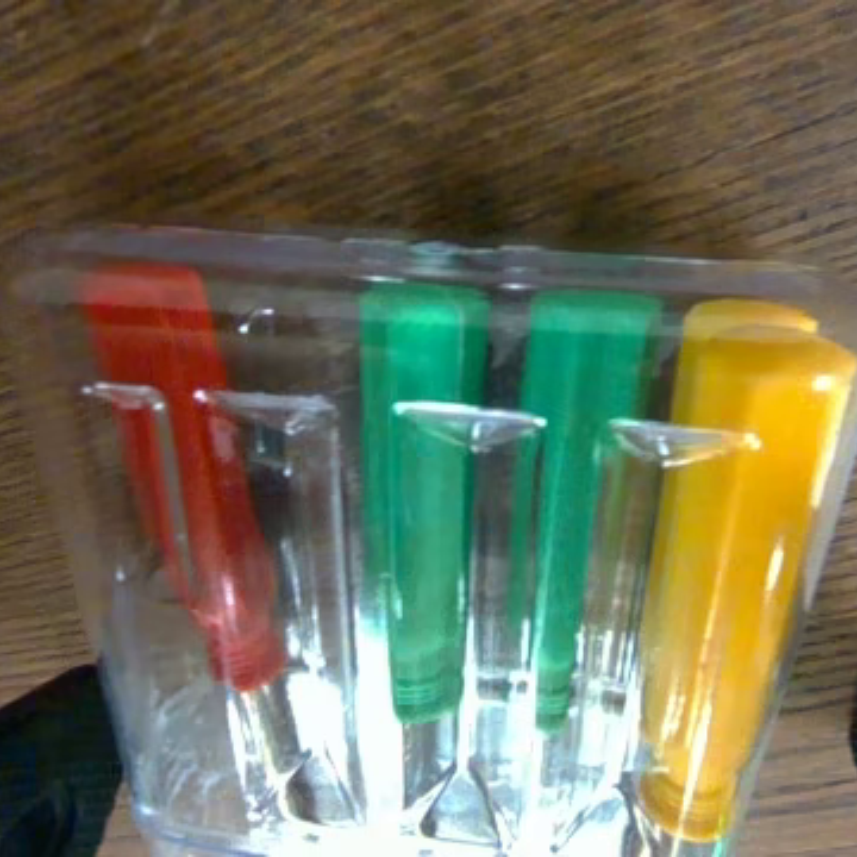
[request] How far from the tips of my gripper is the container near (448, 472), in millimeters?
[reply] 40
